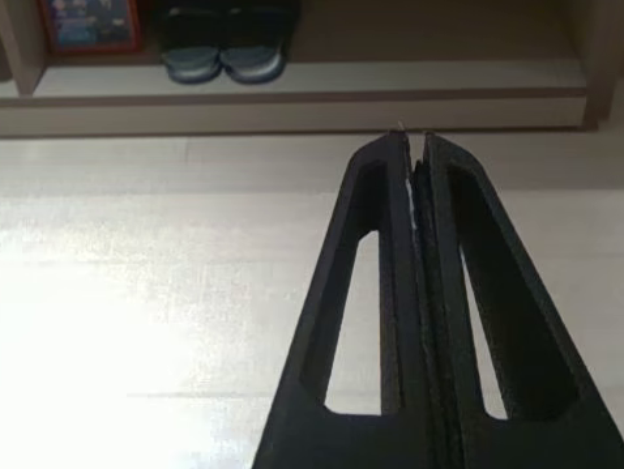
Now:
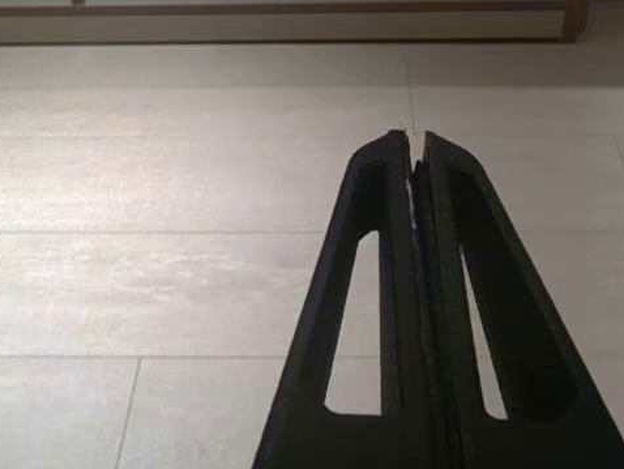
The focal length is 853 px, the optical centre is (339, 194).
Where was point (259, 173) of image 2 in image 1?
[233, 310]
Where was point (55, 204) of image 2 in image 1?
out of view
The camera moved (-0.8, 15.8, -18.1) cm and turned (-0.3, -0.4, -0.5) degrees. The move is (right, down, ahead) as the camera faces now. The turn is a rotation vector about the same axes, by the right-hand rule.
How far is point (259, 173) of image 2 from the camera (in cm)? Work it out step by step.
Match in image 1: (233, 310)
Lens distortion: small
Corrected for the turn = (233, 310) rotated by (0.3, 0.4, 0.5) degrees = (238, 304)
Parallax in y = 304 − 173 = 131 px
Pixels from centre = 304 − 194 = 110 px
Depth = (focal length × move down − pixels from centre × move ahead) / parallax = (853 × 15.8 − 110 × (-18.1)) / 131 = (13477.4 − (-1991)) / 131 = 15468.4 / 131 = 118.1 cm
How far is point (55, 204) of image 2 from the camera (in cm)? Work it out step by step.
Match in image 1: out of view, so can't triangulate
Depth by eye ≈ 112.0 cm
